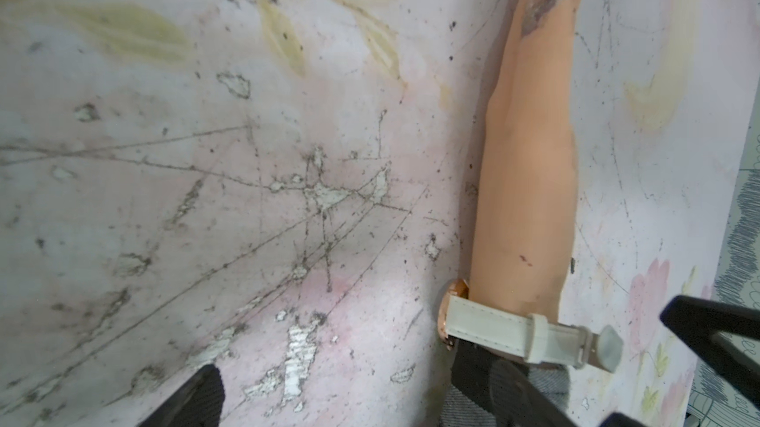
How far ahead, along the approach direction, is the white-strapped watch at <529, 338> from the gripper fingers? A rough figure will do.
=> 1 inch
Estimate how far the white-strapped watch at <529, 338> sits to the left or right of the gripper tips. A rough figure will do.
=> right 3 inches
